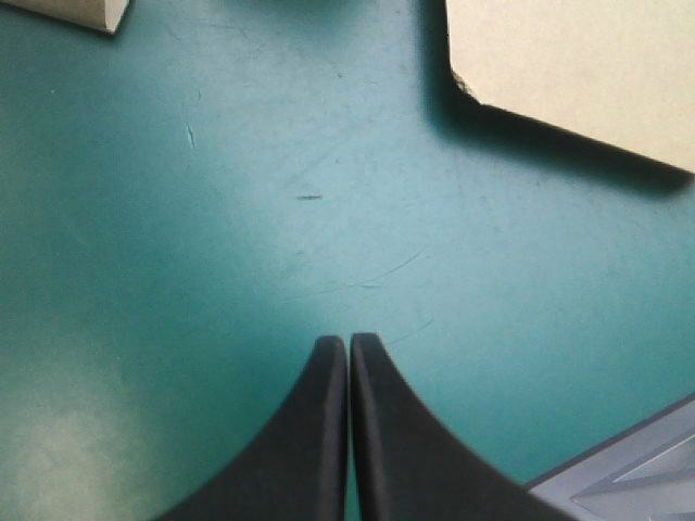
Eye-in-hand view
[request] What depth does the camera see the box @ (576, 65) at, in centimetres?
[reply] The depth is 22.3 centimetres.
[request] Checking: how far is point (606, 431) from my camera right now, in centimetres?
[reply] About 20.0 centimetres from the camera.
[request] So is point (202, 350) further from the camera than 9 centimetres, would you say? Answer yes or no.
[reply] yes
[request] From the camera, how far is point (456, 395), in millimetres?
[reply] Roughly 198 millimetres.
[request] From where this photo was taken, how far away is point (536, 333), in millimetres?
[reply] The camera is 204 millimetres from point (536, 333).
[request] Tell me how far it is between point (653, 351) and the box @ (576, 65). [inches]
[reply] They're about 4.6 inches apart.
